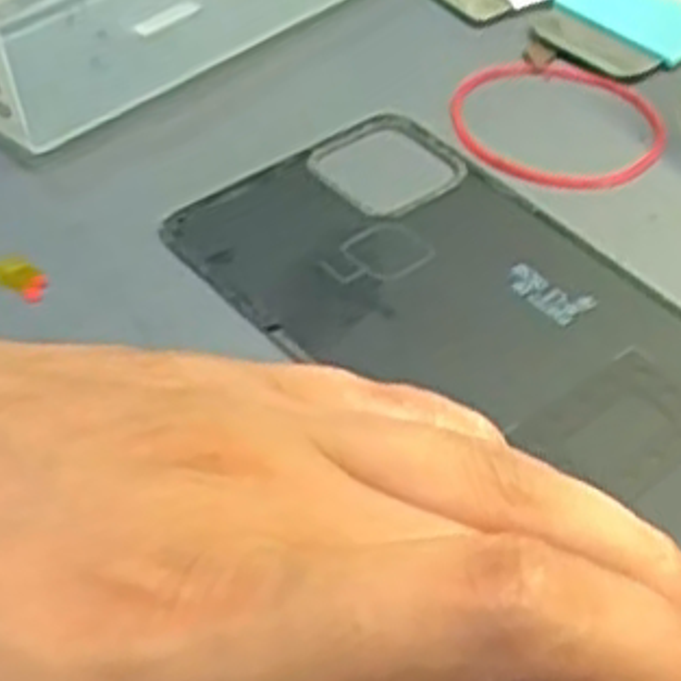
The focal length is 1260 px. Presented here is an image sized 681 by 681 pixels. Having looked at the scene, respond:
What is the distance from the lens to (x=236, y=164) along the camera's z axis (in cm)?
29.6

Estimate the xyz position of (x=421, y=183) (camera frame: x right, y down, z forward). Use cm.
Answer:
(1.9, -3.5, 29.3)

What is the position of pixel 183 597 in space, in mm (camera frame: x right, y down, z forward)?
(-18, 29, 142)

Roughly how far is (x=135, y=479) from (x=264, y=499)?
1.6cm

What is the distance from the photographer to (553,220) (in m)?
0.285

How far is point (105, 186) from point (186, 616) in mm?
167

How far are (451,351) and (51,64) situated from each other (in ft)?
0.402

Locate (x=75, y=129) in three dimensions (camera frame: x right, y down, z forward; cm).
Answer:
(-6.0, -4.7, 30.2)

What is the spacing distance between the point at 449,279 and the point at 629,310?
0.127ft

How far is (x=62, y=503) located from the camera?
5.95 inches

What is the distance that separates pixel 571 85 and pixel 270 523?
20.3cm

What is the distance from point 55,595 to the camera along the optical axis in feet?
0.469

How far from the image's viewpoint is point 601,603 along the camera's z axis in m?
0.140

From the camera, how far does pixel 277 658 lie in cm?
13.7

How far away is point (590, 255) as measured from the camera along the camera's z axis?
27.3cm

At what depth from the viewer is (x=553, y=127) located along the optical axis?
0.316 meters

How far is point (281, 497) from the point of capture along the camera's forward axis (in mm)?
156

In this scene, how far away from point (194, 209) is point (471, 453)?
5.18 inches
